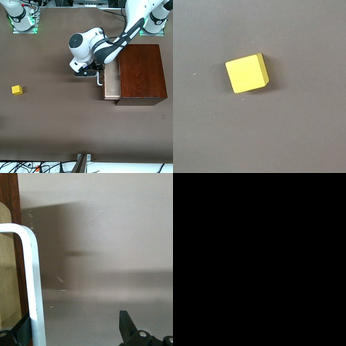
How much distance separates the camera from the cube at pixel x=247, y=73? approx. 0.507 m
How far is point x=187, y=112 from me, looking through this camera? approx. 0.583 m
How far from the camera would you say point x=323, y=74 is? approx. 0.535 m
